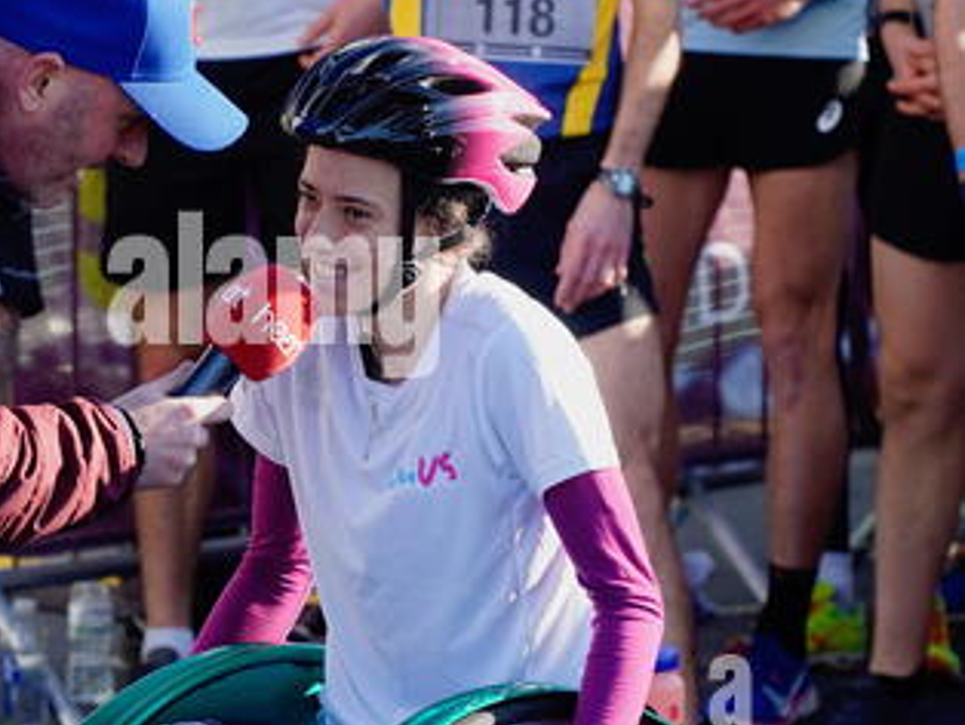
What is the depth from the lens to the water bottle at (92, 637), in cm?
1339.8
